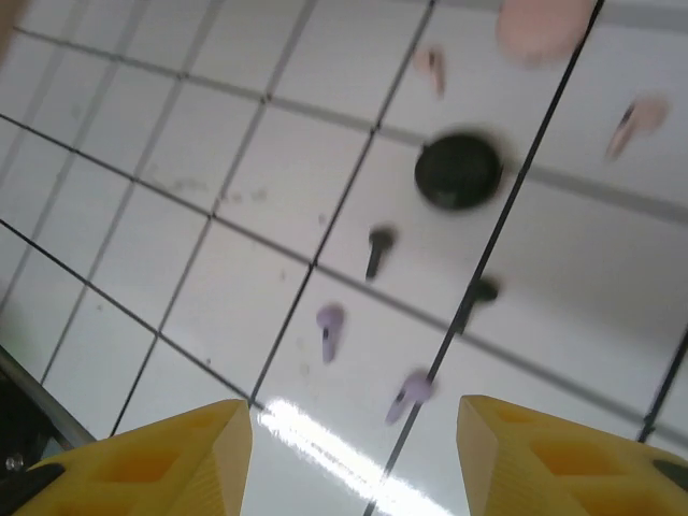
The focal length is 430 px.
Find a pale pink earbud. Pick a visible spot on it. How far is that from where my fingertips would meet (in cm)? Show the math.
Where the fingertips would meet: pixel (353, 419), depth ≈ 9.3 cm
Pale pink earbud: pixel (646, 115), depth ≈ 21.8 cm
Forward = object depth - fingertip depth = 21.8 - 9.3 = 12.5 cm
Right of the fingertips ≈ 15.5 cm
Down from the fingertips ≈ -11.0 cm
Straight-line distance = sqrt(forward^2 + right^2 + down^2) = sqrt(12.5^2 + 15.5^2 + (-11.0)^2) = 22.7 cm
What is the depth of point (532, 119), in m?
0.244
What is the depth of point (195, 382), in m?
0.304
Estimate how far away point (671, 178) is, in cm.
21.1
